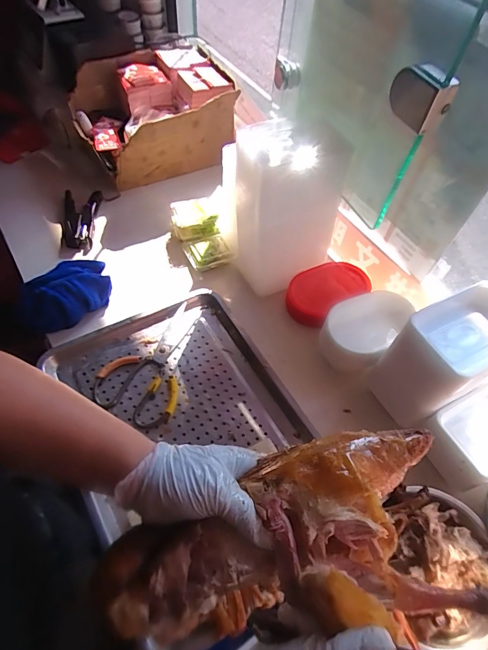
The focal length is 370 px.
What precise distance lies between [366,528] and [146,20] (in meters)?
1.33

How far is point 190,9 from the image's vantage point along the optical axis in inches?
44.60

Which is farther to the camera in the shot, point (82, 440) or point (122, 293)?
point (122, 293)

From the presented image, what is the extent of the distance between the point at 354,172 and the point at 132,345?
51.8cm

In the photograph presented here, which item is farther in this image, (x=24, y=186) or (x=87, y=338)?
(x=24, y=186)

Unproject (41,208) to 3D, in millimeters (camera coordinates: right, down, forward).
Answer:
(-562, -315, 1068)

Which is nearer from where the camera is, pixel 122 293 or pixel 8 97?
pixel 122 293

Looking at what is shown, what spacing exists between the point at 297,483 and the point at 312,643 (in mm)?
99

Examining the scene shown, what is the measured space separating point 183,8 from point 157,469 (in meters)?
1.29

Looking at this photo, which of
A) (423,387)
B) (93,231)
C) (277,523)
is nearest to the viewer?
(277,523)

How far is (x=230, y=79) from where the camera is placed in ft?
2.85

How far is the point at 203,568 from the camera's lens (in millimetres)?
270

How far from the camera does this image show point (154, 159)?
37.17 inches

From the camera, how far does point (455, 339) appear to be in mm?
536

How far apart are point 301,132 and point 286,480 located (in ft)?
1.95

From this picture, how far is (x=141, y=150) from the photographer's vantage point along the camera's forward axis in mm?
874

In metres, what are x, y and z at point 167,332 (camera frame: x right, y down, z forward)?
(-0.139, 0.018, 0.682)

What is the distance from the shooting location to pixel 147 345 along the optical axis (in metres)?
0.66

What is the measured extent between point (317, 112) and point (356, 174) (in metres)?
0.13

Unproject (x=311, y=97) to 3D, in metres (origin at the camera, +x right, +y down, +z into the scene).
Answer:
(0.111, -0.368, 0.650)

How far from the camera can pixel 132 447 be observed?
0.962 feet

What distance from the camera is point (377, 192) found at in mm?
744

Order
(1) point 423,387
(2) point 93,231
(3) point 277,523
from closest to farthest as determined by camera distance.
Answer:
(3) point 277,523 < (1) point 423,387 < (2) point 93,231
